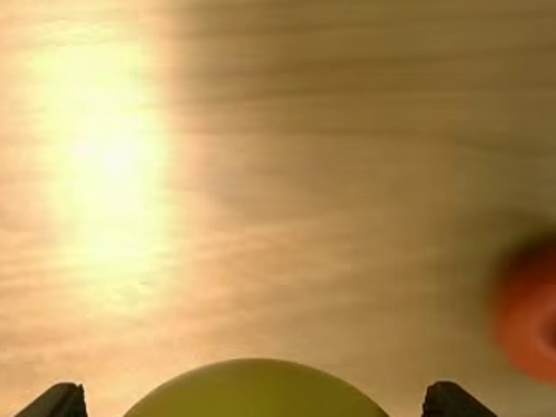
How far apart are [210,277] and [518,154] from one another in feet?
0.32

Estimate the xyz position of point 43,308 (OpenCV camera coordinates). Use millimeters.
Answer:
(-74, 31, 201)

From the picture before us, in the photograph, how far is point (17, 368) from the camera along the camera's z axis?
0.686 ft

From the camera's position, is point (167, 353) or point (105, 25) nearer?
point (105, 25)

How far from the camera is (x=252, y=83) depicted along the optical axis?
0.579ft

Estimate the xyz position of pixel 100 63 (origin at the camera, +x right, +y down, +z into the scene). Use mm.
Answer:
(-48, -39, 171)

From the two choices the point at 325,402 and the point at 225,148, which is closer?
the point at 325,402

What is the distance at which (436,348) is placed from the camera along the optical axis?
21.7 centimetres

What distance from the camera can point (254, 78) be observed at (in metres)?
0.18

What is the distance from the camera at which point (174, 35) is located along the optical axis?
0.556ft

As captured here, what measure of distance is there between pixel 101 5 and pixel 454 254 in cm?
12.6

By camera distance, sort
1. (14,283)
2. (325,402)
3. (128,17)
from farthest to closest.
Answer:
1. (14,283)
2. (128,17)
3. (325,402)

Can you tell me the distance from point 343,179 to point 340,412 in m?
0.11

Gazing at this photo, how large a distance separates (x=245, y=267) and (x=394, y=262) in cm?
4.6

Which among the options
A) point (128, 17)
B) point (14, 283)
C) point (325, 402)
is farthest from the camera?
point (14, 283)

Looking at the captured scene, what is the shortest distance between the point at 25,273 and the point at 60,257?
0.01 m

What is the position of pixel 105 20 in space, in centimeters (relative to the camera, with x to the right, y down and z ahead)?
(-4.5, -4.9, 16.6)

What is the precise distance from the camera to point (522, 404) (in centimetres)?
23.0

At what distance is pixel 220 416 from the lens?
8.4 centimetres

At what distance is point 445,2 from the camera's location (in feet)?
0.56

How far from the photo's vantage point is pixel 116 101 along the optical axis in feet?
0.58

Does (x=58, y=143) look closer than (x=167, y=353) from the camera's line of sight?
Yes

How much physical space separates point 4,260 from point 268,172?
0.09m
